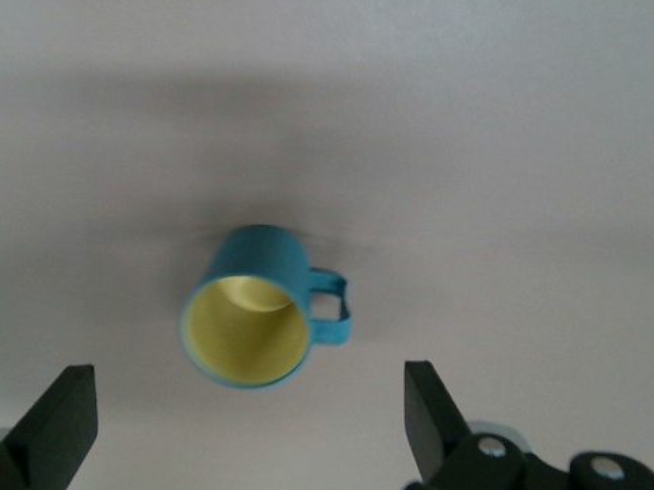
The off-center distance of the cup from the gripper centerline is 1.4 cm to the left.
Depth-wise, along the approach, the cup lies in front of the fingers by 22.8 cm.
